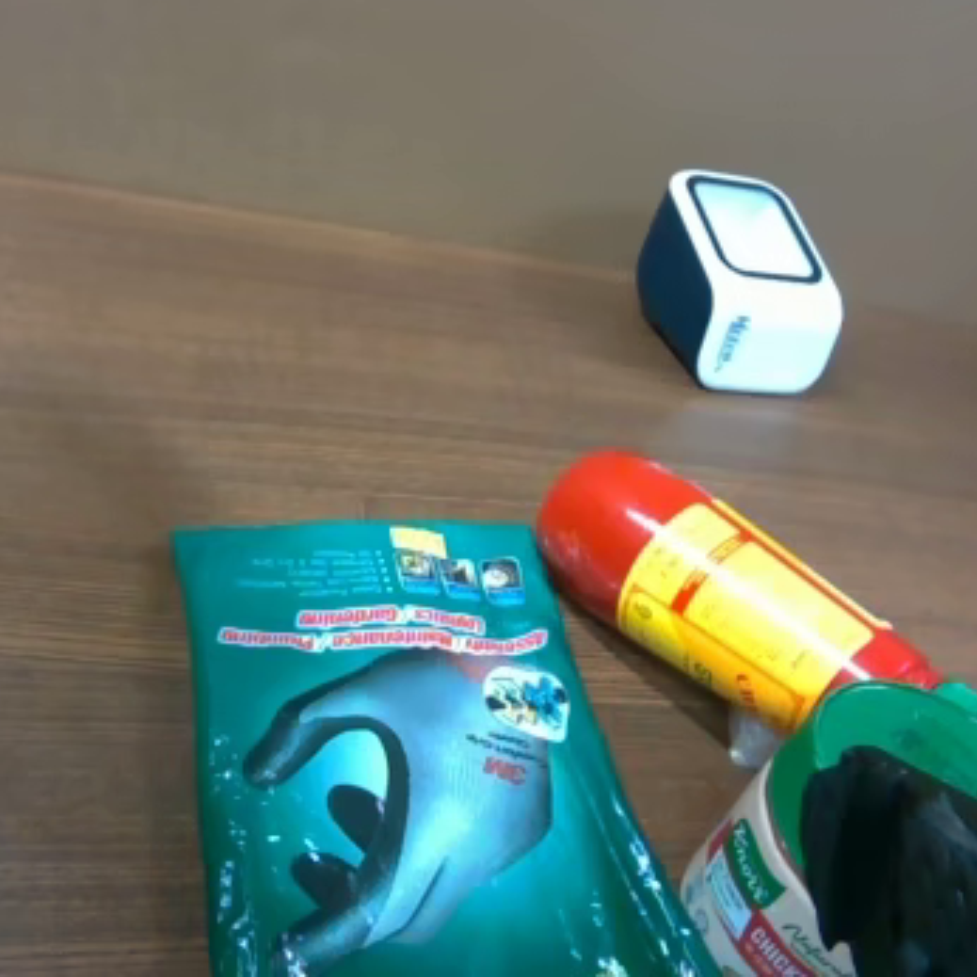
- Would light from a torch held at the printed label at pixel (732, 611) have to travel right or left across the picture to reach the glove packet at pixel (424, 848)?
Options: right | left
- left
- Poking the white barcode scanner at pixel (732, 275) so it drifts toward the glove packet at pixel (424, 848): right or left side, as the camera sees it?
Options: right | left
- right
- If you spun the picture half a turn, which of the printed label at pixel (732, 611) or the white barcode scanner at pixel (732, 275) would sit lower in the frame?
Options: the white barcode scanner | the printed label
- the white barcode scanner
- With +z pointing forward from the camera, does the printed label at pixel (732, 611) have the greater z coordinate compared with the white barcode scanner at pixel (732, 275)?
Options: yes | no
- no
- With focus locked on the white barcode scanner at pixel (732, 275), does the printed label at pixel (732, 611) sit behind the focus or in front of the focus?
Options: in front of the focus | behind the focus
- in front of the focus
